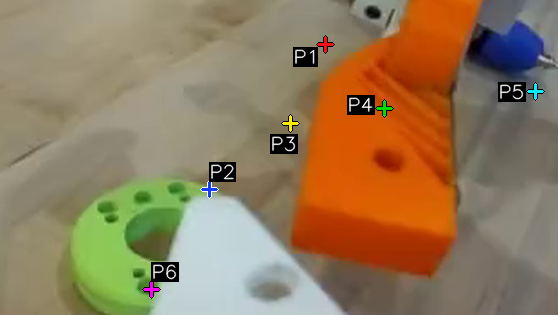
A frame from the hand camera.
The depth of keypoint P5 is 549 millimeters.
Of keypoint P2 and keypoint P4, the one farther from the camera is keypoint P2.
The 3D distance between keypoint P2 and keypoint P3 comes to 97 millimeters.
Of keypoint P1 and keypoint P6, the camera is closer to keypoint P6.
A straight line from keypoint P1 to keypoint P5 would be 189 millimeters long.
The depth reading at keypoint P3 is 470 millimeters.
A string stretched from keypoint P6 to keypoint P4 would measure 191 millimeters.
